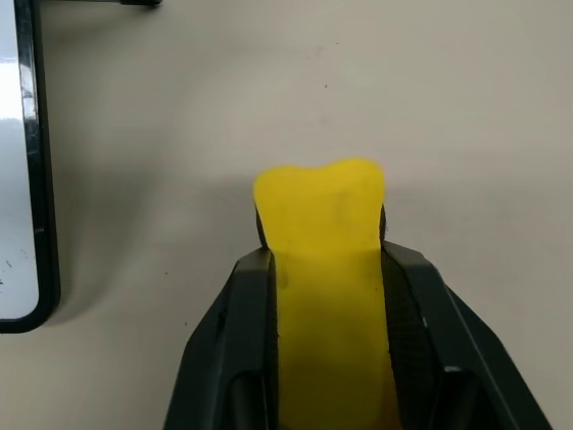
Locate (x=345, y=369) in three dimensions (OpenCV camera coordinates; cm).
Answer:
(1.3, 3.3, 8.6)

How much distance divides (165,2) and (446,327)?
13.8 centimetres

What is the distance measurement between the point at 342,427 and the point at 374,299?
0.089 feet

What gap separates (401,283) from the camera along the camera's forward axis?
0.079 metres

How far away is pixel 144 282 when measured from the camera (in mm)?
122

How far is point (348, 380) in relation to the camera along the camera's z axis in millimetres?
85

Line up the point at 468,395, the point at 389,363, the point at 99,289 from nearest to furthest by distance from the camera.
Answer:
the point at 468,395
the point at 389,363
the point at 99,289

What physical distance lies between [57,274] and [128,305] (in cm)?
2.1

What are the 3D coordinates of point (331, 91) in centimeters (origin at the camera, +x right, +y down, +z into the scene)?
(1.6, -4.3, 14.1)

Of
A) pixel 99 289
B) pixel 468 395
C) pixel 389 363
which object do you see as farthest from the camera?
pixel 99 289

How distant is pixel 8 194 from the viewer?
105mm

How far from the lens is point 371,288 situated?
0.090 m

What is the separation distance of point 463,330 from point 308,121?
91mm

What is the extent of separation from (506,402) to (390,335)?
29mm

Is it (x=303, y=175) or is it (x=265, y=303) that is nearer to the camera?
(x=265, y=303)

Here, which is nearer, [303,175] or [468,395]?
[468,395]

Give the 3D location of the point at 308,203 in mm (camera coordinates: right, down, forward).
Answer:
(6, -3, 99)

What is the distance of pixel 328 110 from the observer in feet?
0.458

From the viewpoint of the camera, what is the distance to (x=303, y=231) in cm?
9.6

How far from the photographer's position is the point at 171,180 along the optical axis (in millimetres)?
128

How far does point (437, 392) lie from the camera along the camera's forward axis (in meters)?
0.063

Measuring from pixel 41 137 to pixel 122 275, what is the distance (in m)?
0.045

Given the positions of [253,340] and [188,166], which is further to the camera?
[188,166]
